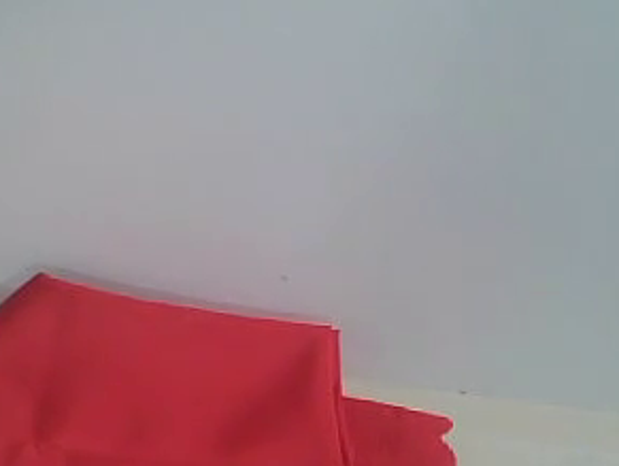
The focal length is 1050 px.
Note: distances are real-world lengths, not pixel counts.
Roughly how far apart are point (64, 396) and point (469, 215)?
0.965ft

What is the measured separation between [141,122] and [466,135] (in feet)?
0.683

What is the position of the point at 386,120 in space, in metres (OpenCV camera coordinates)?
(0.048, -0.071, 0.683)

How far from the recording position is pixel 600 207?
28.52 inches

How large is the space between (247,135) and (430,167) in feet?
0.398

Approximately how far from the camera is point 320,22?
648mm

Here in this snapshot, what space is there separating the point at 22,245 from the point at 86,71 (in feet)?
0.459

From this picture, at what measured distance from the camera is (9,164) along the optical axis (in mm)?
683

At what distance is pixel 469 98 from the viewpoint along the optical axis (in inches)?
26.74

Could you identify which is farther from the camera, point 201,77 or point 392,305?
point 392,305

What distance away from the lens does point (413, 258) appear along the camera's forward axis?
2.420 feet

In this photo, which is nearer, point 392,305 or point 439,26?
point 439,26

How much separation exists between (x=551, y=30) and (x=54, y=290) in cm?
35.8

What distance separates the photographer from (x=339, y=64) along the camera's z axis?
663 mm

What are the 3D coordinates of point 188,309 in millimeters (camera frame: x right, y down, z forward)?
(-84, 53, 727)

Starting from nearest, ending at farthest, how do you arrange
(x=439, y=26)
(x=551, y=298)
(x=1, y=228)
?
1. (x=439, y=26)
2. (x=1, y=228)
3. (x=551, y=298)

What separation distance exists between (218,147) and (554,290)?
0.258 metres

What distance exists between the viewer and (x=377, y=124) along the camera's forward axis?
68.4cm

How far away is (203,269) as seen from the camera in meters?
0.733

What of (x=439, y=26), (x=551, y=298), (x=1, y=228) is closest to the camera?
(x=439, y=26)

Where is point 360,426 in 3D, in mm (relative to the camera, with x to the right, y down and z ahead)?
(34, 131, 711)

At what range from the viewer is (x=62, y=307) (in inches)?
27.49

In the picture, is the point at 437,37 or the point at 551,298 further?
the point at 551,298
